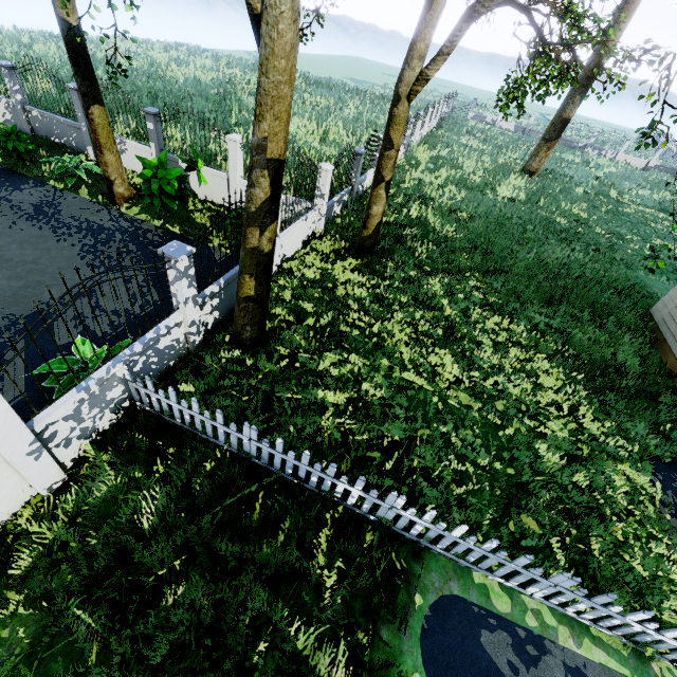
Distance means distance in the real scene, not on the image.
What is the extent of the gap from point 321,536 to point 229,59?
4891 cm

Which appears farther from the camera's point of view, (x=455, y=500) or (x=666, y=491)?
(x=666, y=491)

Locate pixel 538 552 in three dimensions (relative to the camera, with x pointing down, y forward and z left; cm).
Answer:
(355, 562, -333)

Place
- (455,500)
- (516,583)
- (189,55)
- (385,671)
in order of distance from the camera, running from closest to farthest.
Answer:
(385,671)
(516,583)
(455,500)
(189,55)

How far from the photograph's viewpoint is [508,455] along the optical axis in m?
6.59

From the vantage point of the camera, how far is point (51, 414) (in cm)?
472

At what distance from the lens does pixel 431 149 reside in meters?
24.3

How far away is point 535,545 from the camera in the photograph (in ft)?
18.0

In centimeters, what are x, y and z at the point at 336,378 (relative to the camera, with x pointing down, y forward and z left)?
(89, 760, 4)

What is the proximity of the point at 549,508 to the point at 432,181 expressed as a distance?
1673cm

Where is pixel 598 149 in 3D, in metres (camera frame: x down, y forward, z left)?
(-20.50, 36.75, -28.19)

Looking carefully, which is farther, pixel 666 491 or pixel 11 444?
pixel 666 491

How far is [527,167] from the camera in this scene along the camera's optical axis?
74.8 ft

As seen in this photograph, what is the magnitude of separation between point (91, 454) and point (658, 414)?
1226 centimetres

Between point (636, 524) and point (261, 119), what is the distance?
9423 millimetres

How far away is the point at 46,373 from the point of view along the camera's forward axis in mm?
6523

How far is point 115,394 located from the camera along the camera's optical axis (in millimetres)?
5773

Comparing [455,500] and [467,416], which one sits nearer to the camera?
[455,500]

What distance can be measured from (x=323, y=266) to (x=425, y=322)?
355cm

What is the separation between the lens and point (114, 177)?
11.2m

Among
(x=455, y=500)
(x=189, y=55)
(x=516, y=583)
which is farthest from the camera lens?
(x=189, y=55)

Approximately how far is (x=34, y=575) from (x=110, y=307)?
18.1 ft

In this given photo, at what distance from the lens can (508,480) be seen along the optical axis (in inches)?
245
